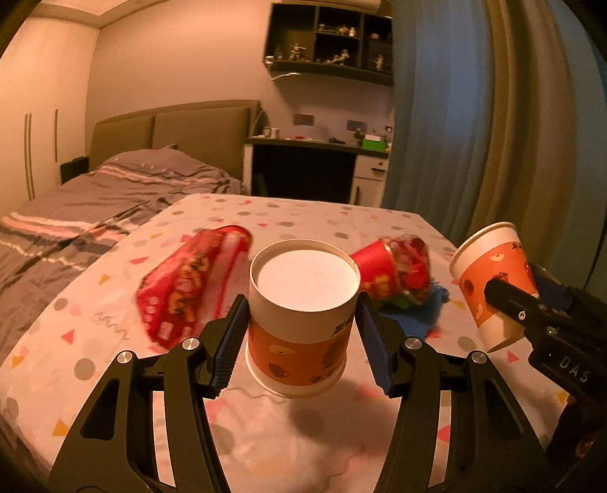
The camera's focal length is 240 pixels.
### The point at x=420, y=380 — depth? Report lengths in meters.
0.057 meters

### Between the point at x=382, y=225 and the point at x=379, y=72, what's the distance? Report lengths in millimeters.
1601 millimeters

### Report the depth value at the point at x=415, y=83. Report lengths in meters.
0.951 meters

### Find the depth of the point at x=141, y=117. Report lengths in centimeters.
153.4 centimeters

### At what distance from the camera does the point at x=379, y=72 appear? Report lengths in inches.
56.2 inches

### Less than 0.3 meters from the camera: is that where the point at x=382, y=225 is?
No

